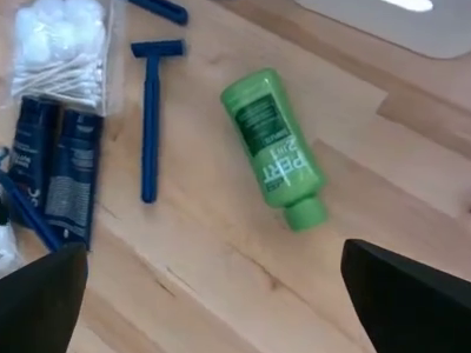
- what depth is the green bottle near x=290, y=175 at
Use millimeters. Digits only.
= 222
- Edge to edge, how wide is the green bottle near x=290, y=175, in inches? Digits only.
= 1.3
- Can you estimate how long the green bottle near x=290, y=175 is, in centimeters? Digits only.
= 9.6
